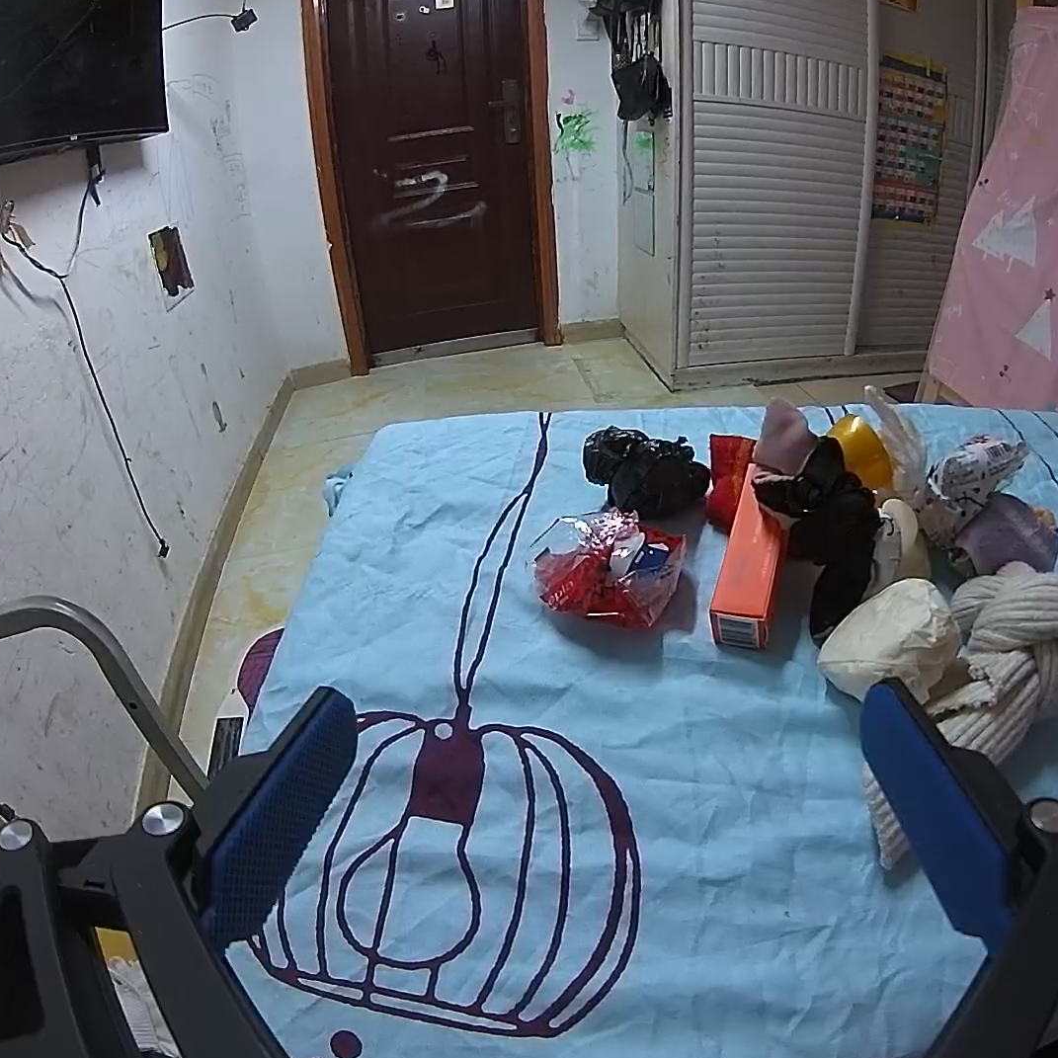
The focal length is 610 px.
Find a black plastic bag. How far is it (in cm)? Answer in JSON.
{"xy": [640, 464], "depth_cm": 30.2}
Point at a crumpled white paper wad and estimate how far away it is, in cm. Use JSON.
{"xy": [892, 649], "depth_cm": 19.6}
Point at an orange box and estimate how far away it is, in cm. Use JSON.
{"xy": [750, 574], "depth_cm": 25.1}
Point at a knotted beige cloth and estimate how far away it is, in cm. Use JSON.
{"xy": [1020, 654], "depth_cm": 19.0}
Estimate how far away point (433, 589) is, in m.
0.284
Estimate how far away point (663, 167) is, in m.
1.707
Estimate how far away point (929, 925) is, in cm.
14.6
